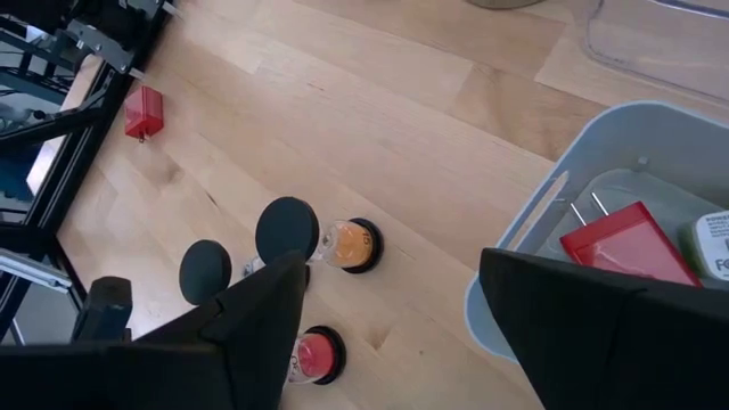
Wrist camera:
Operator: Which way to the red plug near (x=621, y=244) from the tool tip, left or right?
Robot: right
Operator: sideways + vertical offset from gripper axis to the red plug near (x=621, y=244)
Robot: 129 millimeters to the right / 34 millimeters down
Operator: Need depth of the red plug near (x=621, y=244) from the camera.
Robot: 198 millimeters
